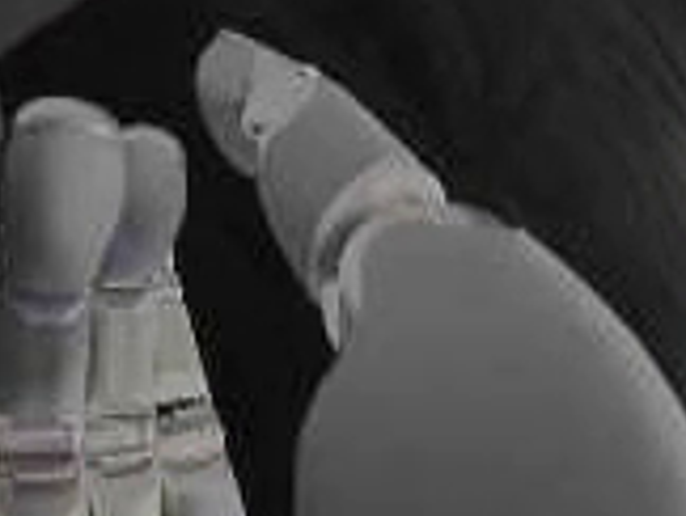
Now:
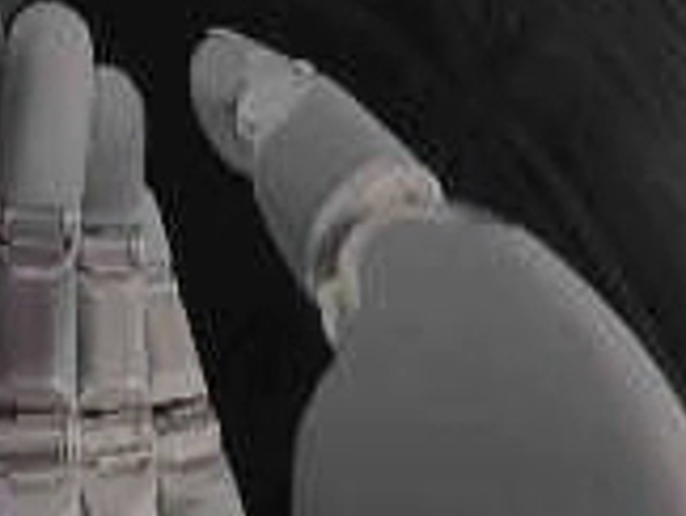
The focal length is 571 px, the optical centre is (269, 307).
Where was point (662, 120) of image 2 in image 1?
[657, 205]
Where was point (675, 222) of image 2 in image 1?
[664, 307]
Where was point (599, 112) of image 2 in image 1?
[594, 193]
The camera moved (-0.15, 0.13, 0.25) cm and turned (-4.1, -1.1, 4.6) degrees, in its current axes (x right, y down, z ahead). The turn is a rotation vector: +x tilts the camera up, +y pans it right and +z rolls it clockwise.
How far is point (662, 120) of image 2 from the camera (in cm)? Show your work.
In image 1: (657, 205)
Lens distortion: too large to triangulate
Estimated depth ≈ 119.5 cm
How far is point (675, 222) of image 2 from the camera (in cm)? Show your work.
In image 1: (664, 307)
Lens distortion: too large to triangulate
Estimated depth ≈ 109.6 cm
